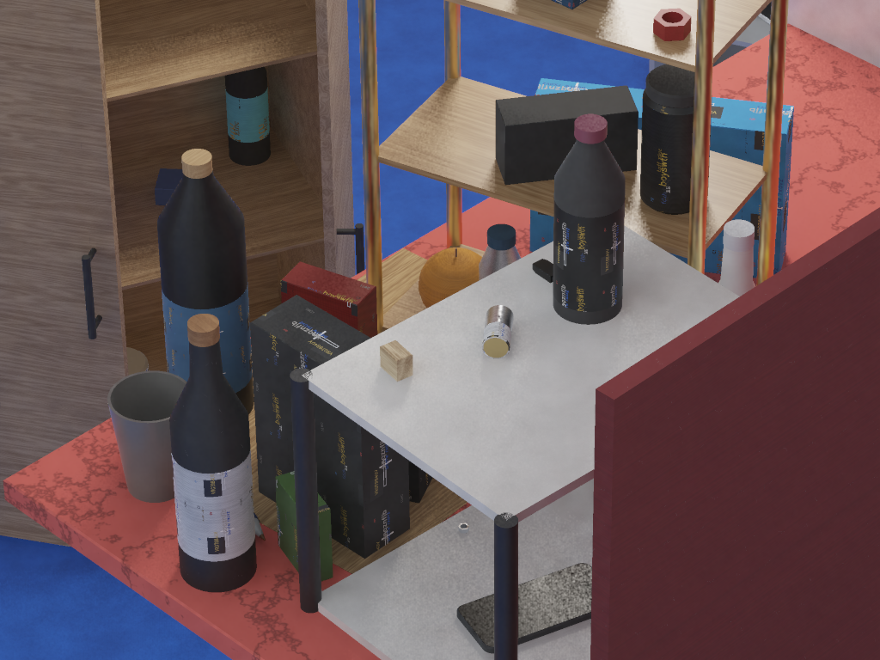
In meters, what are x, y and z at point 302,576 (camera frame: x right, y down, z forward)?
(-0.133, 0.238, 3.451)

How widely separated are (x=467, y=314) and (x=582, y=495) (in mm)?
302

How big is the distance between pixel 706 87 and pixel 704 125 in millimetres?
44

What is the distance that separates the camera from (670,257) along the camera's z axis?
3.458 m

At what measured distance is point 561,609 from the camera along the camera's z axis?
3.448m

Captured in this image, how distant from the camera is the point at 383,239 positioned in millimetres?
5538

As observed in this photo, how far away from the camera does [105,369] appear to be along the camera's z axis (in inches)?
186.81

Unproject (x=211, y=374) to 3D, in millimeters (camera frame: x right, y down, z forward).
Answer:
(-215, 42, 3370)

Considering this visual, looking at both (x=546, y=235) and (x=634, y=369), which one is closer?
(x=634, y=369)

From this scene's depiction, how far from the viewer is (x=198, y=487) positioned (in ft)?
11.234

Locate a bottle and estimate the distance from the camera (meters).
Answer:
[212,470], 3.410 meters

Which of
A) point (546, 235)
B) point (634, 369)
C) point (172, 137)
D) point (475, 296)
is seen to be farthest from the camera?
point (172, 137)

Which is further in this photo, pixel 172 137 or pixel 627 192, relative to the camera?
pixel 172 137

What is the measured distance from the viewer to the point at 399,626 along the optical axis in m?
3.443

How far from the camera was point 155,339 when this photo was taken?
5.328 metres

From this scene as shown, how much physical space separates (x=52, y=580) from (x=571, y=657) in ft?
5.360

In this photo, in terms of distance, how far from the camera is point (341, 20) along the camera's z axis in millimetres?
4681

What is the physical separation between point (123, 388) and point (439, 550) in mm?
361
